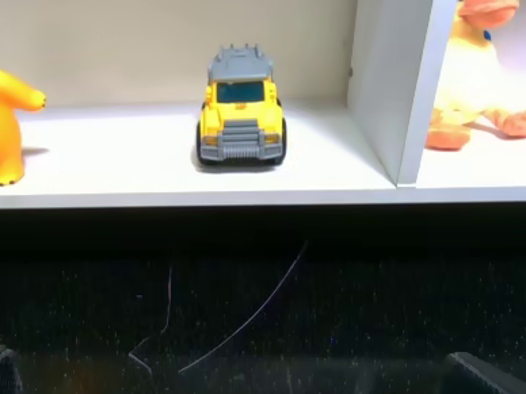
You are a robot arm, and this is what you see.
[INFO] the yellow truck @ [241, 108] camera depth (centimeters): 31
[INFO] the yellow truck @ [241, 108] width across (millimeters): 57
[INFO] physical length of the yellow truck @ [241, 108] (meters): 0.08
